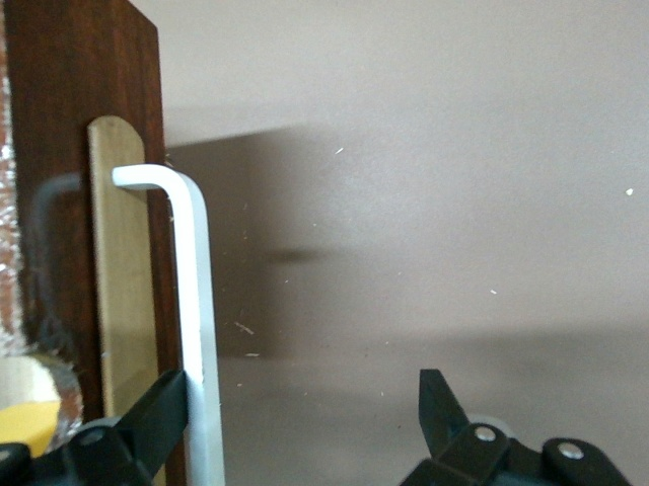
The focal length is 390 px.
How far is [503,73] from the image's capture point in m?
0.257

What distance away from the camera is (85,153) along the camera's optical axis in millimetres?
147

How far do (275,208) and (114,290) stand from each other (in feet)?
0.514

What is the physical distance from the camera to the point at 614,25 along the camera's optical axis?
0.242 meters

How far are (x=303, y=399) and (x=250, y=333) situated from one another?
62 mm

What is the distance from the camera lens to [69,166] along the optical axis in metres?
0.140

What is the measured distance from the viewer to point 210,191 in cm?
30.4

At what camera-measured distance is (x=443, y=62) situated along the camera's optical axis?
0.870ft

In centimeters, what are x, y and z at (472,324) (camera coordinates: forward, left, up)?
(26.3, -9.7, -5.2)

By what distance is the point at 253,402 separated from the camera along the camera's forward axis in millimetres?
298

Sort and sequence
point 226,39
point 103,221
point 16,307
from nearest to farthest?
point 16,307, point 103,221, point 226,39

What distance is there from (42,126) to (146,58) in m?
0.071

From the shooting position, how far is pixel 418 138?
0.884ft

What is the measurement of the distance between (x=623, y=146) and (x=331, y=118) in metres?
0.188

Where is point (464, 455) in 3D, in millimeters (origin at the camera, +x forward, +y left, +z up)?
(92, -32, -49)

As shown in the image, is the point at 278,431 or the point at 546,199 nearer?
the point at 546,199

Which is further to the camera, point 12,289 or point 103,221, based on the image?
point 103,221

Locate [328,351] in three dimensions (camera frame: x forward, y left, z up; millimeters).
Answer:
(285, 0, -76)

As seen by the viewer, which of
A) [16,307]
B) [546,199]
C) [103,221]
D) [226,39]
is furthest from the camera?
[226,39]

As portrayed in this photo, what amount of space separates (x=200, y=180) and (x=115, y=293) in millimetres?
172

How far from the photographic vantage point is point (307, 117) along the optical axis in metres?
0.287

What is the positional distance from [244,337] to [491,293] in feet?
0.590

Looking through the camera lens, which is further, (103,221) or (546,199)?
(546,199)
